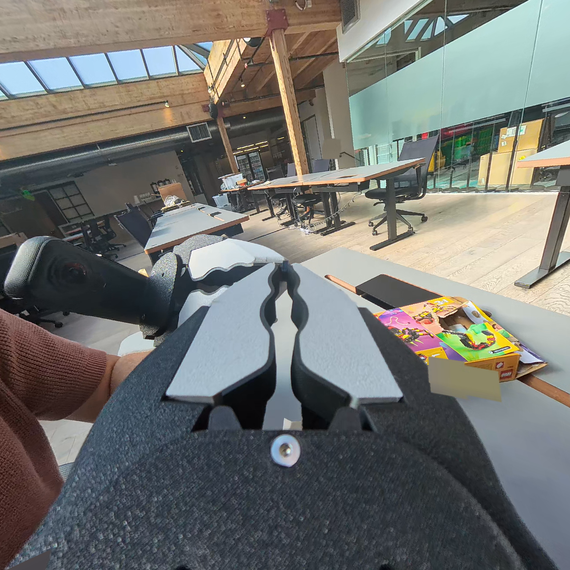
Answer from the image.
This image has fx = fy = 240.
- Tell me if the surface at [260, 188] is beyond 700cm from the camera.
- no
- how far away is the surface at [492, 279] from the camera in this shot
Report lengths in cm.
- 163.3cm
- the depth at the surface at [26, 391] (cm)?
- 27.5cm
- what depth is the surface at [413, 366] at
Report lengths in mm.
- 72mm
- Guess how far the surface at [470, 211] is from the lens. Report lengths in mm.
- 2868mm
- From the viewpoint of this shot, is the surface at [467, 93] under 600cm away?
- yes
